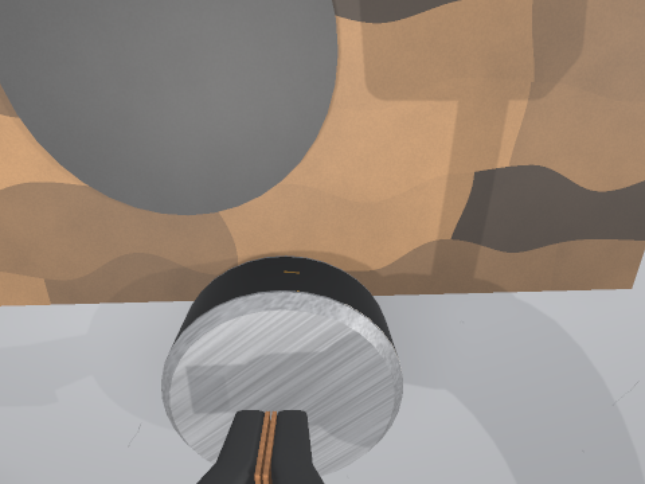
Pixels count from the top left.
The distance from the camera to point (153,383) comes out to 180 mm.
The distance from the camera to the can at (285,359) comes out to 132 mm.
The distance from the camera to the coaster at (168,92) comes out to 127 mm.
The distance from the camera to point (112,209) comes out to 145 mm.
The distance from the camera to point (280,244) comes out to 154 mm.
The distance from the camera to point (535,43) comes out to 130 mm.
Of the two, point (108,402) and point (379,171), the one nearest the camera is point (379,171).
Along the camera's viewing axis, point (3,92) is 129 mm out.
